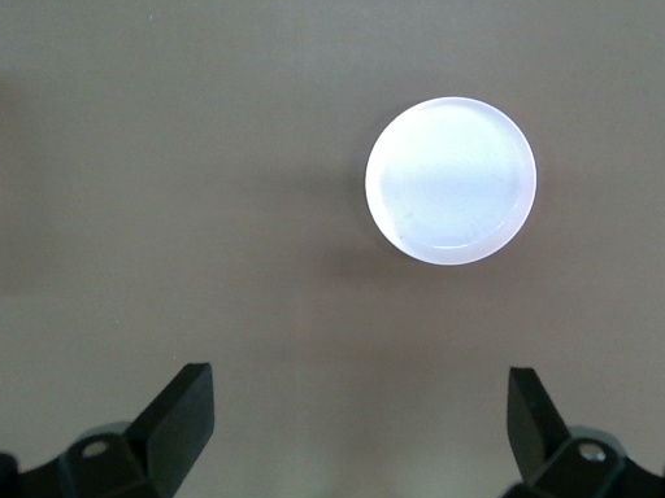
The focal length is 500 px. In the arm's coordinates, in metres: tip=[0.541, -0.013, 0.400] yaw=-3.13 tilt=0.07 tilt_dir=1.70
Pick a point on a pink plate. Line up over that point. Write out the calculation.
Pink plate: at (451, 179)
Where the gripper would land: (382, 185)
Error right in the image ~ 0.076 m
Error up in the image ~ 0.006 m
Image right, in the arm's axes = (cos(yaw), sin(yaw)) = (cos(-3.13), sin(-3.13)) = (-1.000, -0.012)
Image up, in the arm's axes = (-sin(yaw), cos(yaw)) = (0.012, -1.000)
Move = error right * image right + error up * image up = 0.076 * (-1.000, -0.012) + 0.006 * (0.012, -1.000) = (-0.076, -0.007) m
Target = tip + move = (0.541, -0.013) + (-0.076, -0.007) = (0.465, -0.020) m
Distance to move = sqrt((-0.076)**2 + (-0.007)**2) = 0.076 m
Lined up before moving (within 0.02 m)? 0.076 >= 0.02, so no
